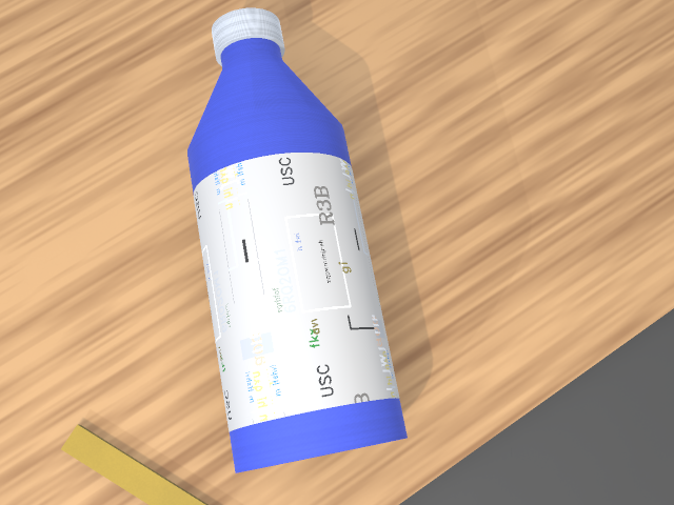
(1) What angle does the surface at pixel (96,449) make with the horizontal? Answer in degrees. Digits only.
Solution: 0
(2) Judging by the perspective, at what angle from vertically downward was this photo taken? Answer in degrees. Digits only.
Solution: 15
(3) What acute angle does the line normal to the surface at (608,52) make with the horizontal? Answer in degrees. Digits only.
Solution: 90
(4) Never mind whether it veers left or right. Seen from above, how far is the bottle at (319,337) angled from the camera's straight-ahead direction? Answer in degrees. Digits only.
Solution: 7
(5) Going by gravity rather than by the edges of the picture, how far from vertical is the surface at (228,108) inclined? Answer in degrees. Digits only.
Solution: 54
